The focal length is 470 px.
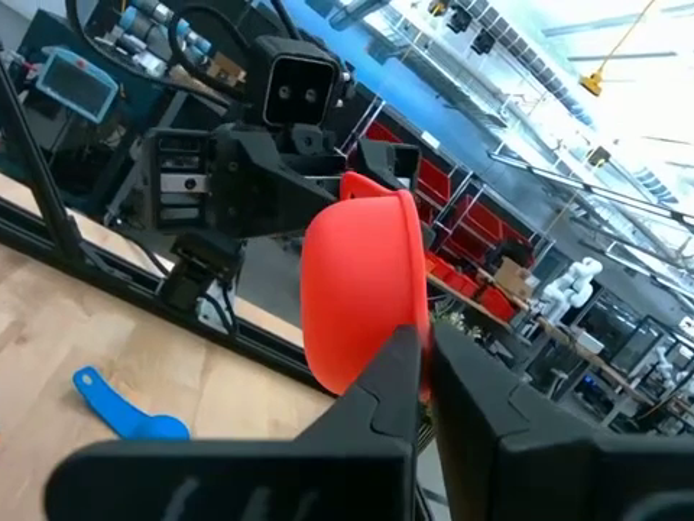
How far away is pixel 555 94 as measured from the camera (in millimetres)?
4281

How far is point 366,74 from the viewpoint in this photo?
451.1 cm

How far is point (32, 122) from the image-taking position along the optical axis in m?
2.323

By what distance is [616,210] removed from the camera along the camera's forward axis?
16.058 feet

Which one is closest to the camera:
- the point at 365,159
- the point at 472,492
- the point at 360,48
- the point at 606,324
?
the point at 472,492

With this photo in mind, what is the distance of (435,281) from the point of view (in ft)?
11.470

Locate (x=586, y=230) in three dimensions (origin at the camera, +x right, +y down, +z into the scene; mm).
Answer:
(2625, -325, 4976)

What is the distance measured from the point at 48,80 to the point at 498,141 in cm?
401.9

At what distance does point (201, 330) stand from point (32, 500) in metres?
0.323

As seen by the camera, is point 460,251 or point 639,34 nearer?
point 639,34

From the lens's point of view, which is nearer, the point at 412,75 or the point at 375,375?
the point at 375,375

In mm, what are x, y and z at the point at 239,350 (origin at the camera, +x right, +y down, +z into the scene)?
(-152, 128, 670)

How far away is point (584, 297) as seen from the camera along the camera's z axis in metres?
3.413

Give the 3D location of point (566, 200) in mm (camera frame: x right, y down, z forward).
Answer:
(2398, -656, 4981)

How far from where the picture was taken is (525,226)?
4.882 meters

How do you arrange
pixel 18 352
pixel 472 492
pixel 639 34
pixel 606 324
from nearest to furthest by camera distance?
pixel 472 492, pixel 18 352, pixel 639 34, pixel 606 324

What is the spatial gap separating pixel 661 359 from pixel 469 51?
3740 millimetres

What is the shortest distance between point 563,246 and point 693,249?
4.346 ft

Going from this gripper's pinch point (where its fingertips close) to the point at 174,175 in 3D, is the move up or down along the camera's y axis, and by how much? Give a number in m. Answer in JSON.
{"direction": "up", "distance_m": 0.064}

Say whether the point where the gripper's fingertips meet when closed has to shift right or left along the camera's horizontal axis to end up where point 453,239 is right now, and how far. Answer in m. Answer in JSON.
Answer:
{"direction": "right", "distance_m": 1.047}

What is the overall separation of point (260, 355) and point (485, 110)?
4.571 m

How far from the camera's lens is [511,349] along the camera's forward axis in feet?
12.201

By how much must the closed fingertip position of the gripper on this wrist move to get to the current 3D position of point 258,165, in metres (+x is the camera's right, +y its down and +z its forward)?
(-0.061, -0.067, 0.132)

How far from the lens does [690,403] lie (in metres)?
4.651

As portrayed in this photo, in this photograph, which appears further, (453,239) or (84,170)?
(453,239)

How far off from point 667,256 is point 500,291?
8.025ft

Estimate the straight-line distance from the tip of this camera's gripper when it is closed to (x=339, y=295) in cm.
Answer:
2.2
